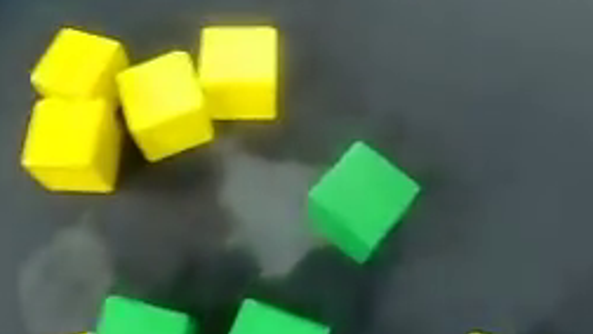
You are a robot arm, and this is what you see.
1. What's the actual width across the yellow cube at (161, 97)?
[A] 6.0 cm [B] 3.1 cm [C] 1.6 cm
B
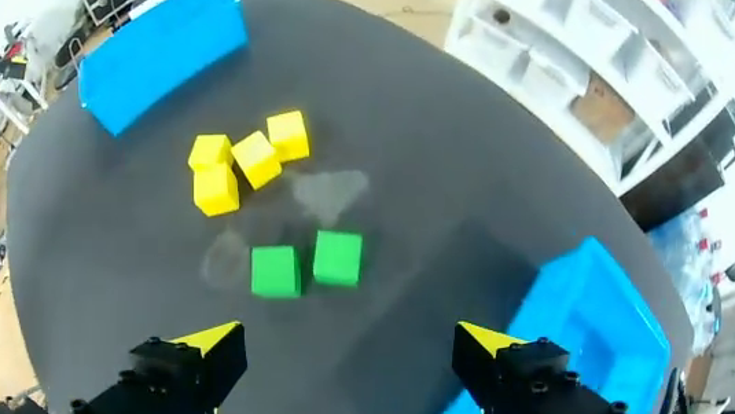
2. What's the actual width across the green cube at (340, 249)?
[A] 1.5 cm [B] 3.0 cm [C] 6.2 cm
B
